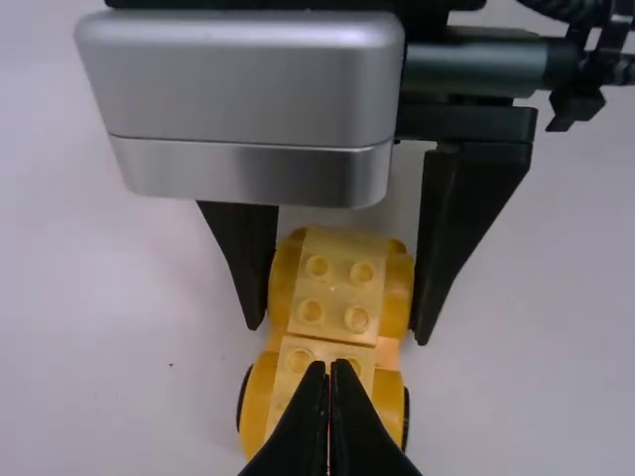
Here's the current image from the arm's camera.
- Please report the distance between the lens and the surface at (498,129).
- 10.1 centimetres
- If you stretched a string from the car at (325,342) straight to the surface at (465,302), how long would it be?
- 7.5 centimetres
- i need the depth for the car at (325,342)
- 13.3 centimetres
- Work out whether the surface at (457,50) or the surface at (84,448) is the more distant one.
- The surface at (84,448)
- Camera-to-surface at (191,249) range?
- 18.6 centimetres
- Tell me the distance from the viewpoint to the surface at (511,390).
- 16.0 centimetres
- Estimate, in the real 3D scene, the distance from the surface at (239,451) to the surface at (191,249).
- 9.2 centimetres
